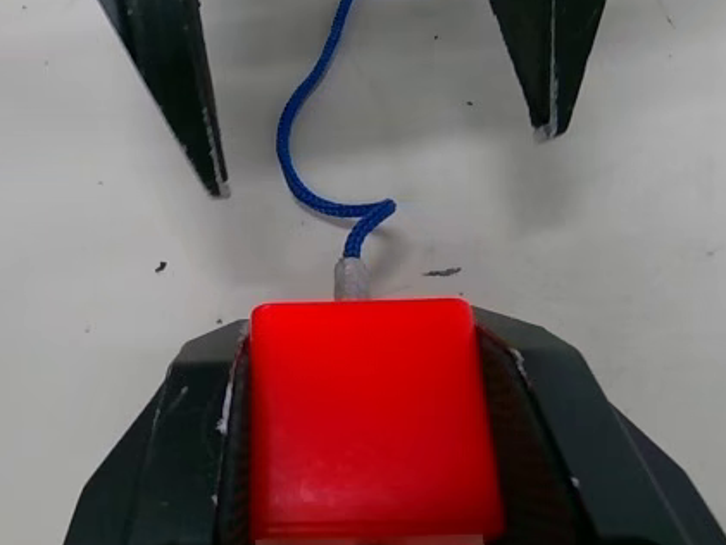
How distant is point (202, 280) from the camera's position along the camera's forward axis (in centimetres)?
12.0

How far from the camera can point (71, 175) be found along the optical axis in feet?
0.435

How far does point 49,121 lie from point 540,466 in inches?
4.86

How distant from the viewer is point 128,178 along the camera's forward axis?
0.433ft

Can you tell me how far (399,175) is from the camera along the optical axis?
5.22 inches

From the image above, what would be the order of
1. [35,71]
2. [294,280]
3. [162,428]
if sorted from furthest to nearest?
[35,71], [294,280], [162,428]

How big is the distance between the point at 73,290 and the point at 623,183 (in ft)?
0.343

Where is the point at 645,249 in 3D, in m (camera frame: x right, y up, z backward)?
(0.050, 0.004, -0.125)

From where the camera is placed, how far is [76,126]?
139 millimetres

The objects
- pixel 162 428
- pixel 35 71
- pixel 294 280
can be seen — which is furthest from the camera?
pixel 35 71

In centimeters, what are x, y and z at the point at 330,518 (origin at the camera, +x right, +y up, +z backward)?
(-0.4, -2.7, -7.3)

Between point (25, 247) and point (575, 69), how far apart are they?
0.102 metres

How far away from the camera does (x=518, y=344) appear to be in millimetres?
81

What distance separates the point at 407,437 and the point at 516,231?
59 mm

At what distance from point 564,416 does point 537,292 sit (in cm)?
5.2

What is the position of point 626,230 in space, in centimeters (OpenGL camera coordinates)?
(4.7, 0.8, -12.7)

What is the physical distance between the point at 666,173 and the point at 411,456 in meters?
0.086

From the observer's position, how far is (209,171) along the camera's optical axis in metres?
0.098

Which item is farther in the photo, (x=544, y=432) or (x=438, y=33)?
(x=438, y=33)

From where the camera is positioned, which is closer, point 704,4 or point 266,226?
point 266,226

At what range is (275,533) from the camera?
72mm

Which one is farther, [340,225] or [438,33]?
[438,33]

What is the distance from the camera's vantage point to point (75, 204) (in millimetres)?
129
